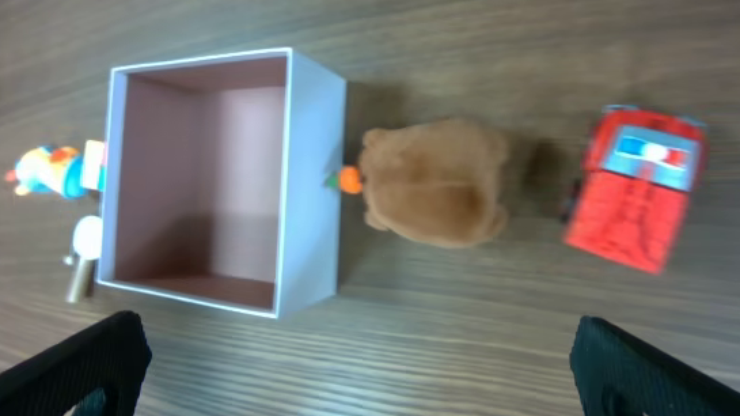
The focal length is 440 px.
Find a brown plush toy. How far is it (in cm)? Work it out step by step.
Position in the image: (431, 163)
Edges: (433, 123), (433, 244)
Size in pixels = 244 − 123 = 121 px
Physical size ≈ 7.8 cm
Distance from the camera = focal length × physical size ÷ size in pixels = 440 × 7.8 ÷ 121 = 28.4 cm
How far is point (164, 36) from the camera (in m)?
0.487
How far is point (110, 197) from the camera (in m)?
0.383
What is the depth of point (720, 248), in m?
0.278
